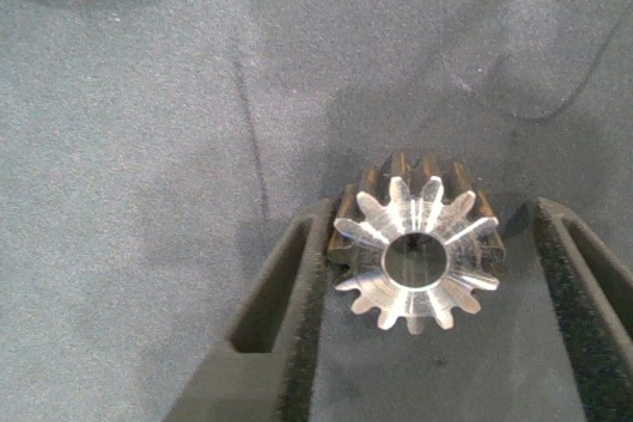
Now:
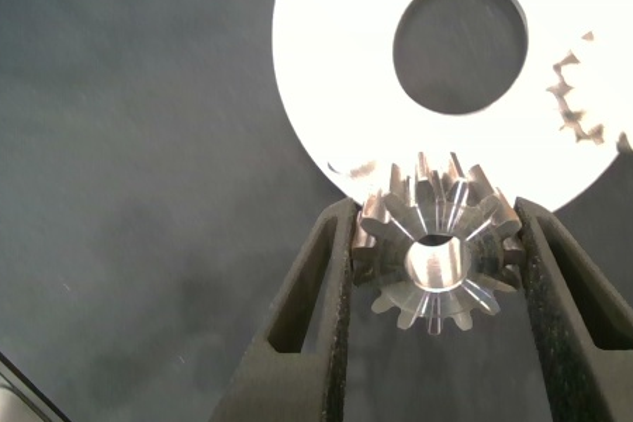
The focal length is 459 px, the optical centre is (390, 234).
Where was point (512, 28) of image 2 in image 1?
out of view
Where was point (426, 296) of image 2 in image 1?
moved
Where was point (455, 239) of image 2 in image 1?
moved
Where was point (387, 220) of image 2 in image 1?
moved
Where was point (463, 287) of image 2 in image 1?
moved
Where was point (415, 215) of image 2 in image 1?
moved
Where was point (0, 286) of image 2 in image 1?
out of view
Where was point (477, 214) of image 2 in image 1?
moved
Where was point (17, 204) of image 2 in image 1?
out of view
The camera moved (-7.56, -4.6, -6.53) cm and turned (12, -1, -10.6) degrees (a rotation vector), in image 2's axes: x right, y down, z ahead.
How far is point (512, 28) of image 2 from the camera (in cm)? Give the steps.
Match in image 1: out of view, so can't triangulate
Depth by eye: about 16.6 cm
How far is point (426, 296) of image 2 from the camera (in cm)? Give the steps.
Match in image 1: it moved, so can't triangulate
Depth by eye: about 11.1 cm
